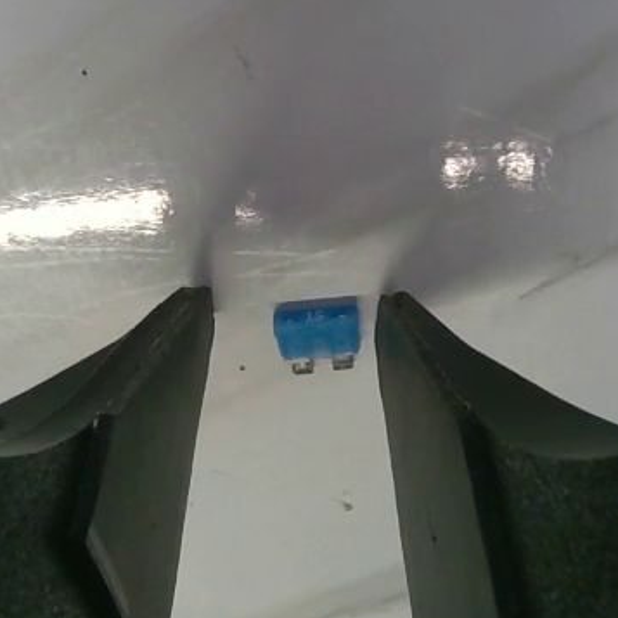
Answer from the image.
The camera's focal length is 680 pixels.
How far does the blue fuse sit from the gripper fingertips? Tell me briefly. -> Something like 0.4 inches.
